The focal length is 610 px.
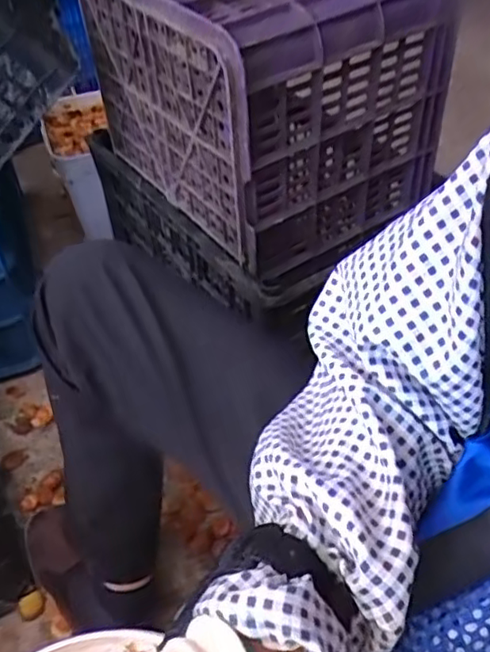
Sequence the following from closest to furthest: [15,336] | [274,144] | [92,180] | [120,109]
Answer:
[274,144] < [120,109] < [15,336] < [92,180]

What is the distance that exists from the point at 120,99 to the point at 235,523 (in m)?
0.573

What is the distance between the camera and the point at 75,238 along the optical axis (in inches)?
54.92

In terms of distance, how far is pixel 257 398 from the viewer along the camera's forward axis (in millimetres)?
587

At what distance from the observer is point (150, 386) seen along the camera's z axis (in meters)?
0.537

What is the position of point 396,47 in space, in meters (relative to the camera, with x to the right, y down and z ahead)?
(0.167, -0.307, 0.659)

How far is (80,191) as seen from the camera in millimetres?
1067

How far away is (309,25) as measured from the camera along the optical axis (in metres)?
0.592

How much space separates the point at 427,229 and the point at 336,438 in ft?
0.410

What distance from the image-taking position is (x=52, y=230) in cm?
132.1

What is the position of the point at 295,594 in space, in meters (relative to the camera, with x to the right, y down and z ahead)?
(0.021, 0.111, 0.261)

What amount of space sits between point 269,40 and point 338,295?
306 mm

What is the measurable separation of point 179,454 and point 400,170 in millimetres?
484

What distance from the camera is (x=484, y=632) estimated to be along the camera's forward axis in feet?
1.023

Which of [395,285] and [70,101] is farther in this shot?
[70,101]

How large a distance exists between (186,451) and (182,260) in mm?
371

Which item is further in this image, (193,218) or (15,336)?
(15,336)

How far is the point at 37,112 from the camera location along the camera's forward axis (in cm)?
77.5

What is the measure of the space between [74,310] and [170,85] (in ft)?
1.061

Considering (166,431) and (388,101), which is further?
(388,101)

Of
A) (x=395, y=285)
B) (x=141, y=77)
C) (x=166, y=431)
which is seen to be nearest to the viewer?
(x=395, y=285)

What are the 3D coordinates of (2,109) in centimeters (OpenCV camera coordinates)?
(-30.7, -27.4, 77.2)

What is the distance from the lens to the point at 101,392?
518 millimetres
